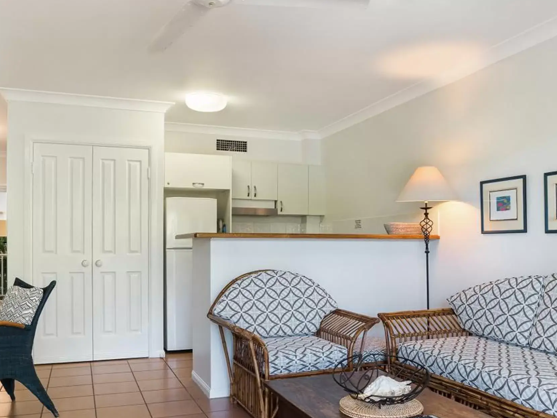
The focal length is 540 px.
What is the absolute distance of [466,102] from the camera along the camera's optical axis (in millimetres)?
4133

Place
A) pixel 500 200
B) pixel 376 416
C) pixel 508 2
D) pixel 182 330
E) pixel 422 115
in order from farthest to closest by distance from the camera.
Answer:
pixel 182 330 > pixel 422 115 > pixel 500 200 > pixel 508 2 > pixel 376 416

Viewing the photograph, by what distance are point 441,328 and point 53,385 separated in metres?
2.95

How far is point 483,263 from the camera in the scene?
153 inches

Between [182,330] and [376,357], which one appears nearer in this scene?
[376,357]

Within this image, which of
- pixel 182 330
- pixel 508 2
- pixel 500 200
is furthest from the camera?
pixel 182 330

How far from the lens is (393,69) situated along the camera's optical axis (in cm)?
429

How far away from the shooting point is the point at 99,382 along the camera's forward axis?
4185 millimetres

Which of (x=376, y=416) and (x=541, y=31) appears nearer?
(x=376, y=416)

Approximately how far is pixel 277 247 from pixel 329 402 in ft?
5.54

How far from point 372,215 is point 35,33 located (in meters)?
3.27

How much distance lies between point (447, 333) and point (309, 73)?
223 cm

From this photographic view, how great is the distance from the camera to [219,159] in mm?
5957

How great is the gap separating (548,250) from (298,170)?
3474mm

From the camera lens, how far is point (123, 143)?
206 inches

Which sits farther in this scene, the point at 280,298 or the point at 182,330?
the point at 182,330

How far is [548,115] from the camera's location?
3435 mm

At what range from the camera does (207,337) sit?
3.78 meters

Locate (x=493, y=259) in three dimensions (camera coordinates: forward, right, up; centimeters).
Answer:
(380, 153, -36)

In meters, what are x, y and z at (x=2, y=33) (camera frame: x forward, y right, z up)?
(3.57, -1.74, 1.09)

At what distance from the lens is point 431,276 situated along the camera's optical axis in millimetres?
4359

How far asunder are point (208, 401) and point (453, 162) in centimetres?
258

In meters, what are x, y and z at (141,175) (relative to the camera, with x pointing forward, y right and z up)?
(5.28, -1.31, 0.31)
